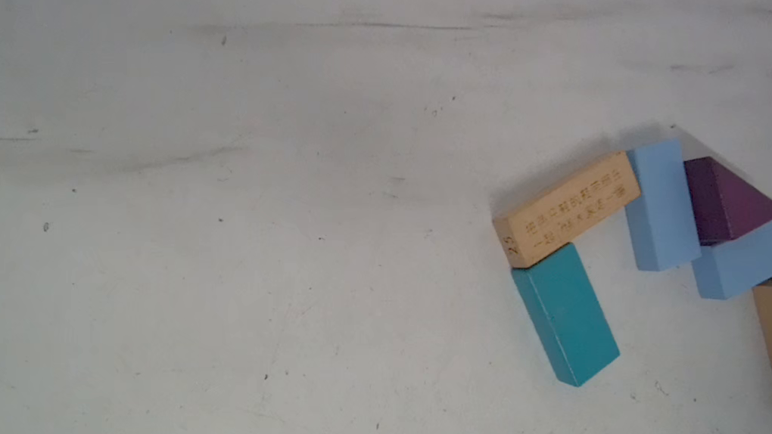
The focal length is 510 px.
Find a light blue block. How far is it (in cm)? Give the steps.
Position in the image: (661, 213)
Edge pixels: (646, 145), (670, 267)
Apparent span = sqrt((670 - 646)^2 + (267 - 145)^2) = 124 px
Actual span: about 5.6 cm
Depth = focal length * actual span / apparent span = 510 * 5.6 / 124 = 23.0 cm
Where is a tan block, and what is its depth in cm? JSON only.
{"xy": [540, 226], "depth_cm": 21.8}
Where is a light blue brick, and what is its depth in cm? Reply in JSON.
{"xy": [731, 267], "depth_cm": 24.6}
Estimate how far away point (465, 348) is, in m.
0.251
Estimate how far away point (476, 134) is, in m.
0.228
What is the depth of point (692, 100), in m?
0.266
